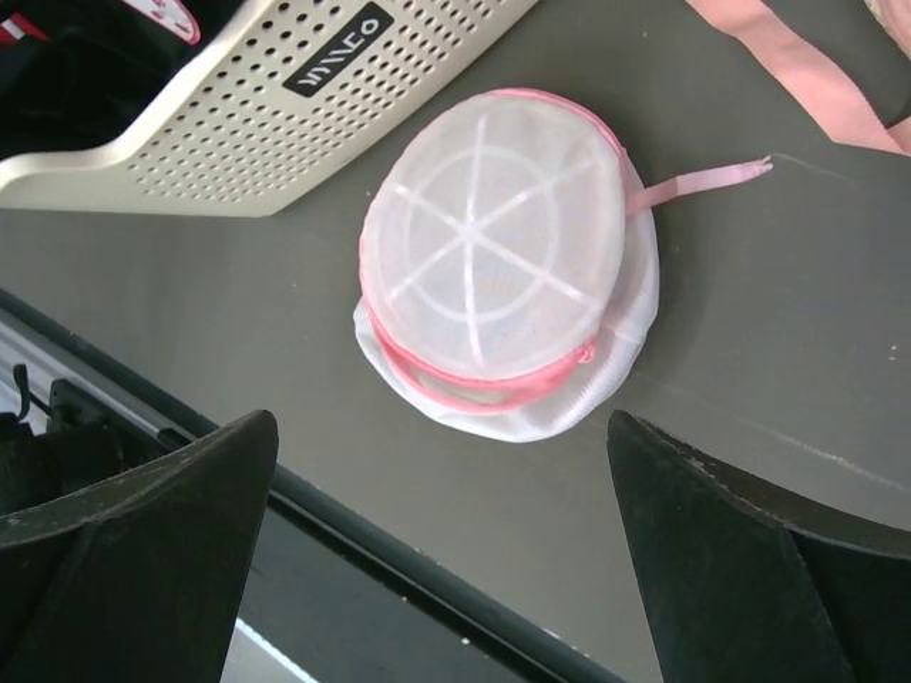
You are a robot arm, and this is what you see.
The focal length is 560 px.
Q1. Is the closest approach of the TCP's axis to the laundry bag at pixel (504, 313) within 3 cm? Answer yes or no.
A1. no

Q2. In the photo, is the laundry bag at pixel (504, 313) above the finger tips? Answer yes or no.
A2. yes

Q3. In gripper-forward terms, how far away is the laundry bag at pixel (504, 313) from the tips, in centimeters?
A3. 11.3 cm

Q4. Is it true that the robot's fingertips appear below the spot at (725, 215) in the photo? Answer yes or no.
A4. yes

